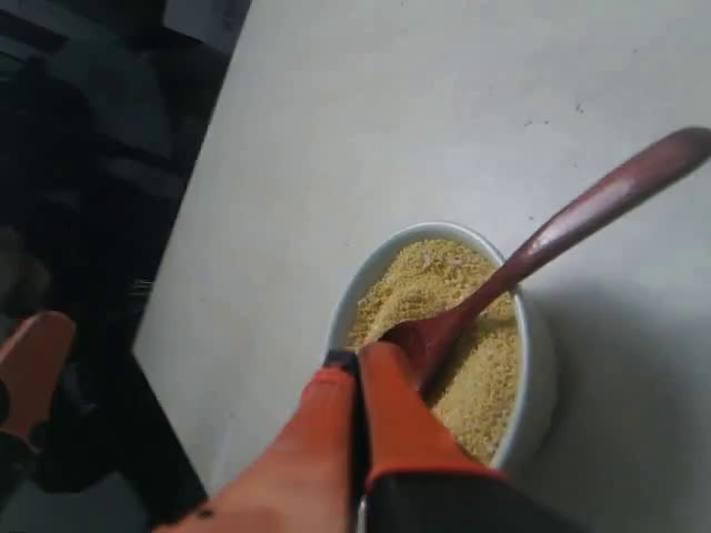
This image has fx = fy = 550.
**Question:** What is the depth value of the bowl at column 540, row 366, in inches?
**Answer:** I'd estimate 7.7in.

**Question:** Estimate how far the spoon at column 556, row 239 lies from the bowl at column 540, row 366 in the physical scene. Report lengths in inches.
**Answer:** 1.9in

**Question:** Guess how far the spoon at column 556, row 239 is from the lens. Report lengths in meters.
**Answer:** It's roughly 0.179m from the lens.

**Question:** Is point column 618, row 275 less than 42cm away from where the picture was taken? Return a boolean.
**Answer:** True

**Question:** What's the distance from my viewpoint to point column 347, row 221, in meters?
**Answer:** Roughly 0.416m.

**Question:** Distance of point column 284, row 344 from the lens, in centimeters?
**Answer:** 43.9cm or so.

